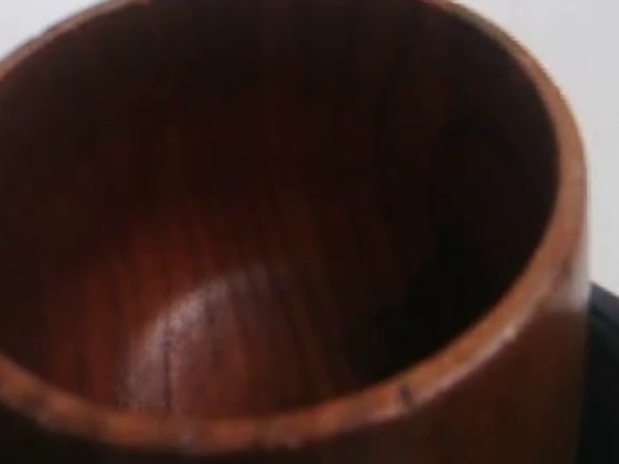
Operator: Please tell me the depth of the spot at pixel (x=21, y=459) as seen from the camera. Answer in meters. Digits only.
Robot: 0.073
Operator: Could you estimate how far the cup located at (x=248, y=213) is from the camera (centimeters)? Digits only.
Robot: 13.6
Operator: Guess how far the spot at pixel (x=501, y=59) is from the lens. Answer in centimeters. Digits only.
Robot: 10.1
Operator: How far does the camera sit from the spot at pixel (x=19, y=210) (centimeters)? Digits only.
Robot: 10.8
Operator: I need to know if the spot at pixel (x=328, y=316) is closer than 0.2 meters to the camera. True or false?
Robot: true
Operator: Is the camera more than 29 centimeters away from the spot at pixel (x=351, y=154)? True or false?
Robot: false
